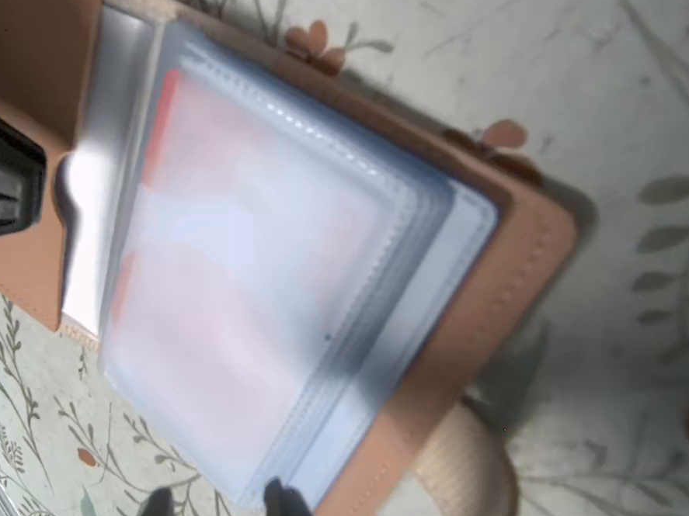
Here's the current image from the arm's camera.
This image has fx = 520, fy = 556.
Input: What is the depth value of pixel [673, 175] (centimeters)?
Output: Estimated at 8.4 cm.
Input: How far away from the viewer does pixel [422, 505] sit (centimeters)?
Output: Maybe 12.4 cm.
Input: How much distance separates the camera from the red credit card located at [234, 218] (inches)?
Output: Roughly 4.1 in.
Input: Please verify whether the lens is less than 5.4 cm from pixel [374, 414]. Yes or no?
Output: no
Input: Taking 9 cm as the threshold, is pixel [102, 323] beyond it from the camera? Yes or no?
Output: yes
